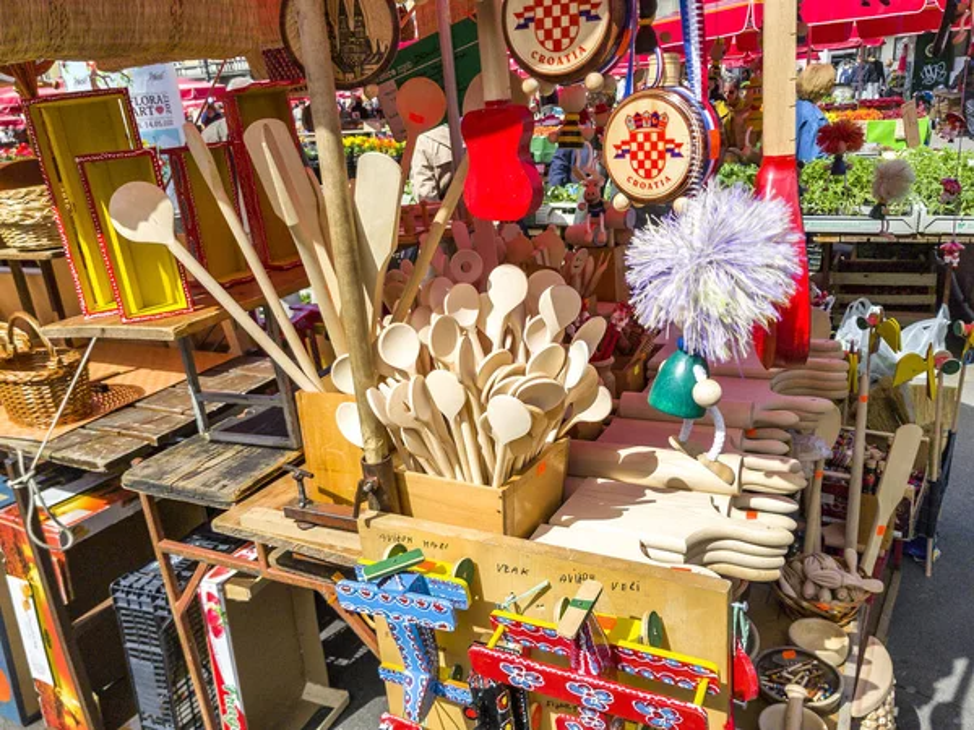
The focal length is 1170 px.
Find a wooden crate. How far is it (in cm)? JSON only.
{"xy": [487, 500], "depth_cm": 144.6}
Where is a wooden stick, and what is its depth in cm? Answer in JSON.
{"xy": [249, 249], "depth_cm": 155.8}
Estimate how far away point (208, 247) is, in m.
1.78
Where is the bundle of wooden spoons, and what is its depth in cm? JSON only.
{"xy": [486, 375], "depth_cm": 143.7}
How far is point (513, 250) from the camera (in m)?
1.95
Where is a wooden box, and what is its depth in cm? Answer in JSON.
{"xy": [64, 177], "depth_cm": 173.3}
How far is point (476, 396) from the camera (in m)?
1.44
